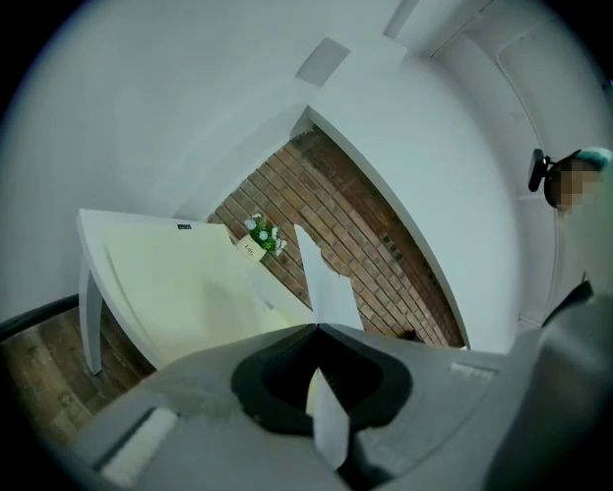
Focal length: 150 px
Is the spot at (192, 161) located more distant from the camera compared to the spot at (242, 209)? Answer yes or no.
No.

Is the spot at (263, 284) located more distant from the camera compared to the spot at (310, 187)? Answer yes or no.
No.

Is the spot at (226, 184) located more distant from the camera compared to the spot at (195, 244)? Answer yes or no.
Yes.

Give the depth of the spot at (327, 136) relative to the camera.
68.4 centimeters.

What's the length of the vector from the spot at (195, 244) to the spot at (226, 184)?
48.5 centimeters.

